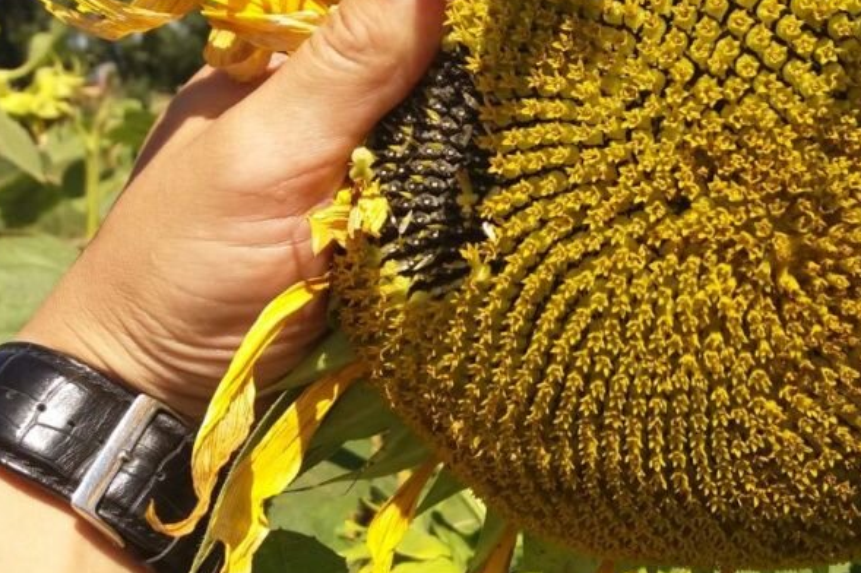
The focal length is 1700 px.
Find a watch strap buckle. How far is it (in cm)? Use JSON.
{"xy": [113, 462], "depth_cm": 34.4}
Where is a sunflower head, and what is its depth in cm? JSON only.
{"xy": [766, 165], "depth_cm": 29.0}
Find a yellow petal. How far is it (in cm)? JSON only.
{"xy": [265, 486], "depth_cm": 32.8}
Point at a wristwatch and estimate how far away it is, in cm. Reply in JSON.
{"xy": [84, 450], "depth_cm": 34.3}
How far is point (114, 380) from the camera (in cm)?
35.4
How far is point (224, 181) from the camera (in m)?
0.336
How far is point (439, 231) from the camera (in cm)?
31.1
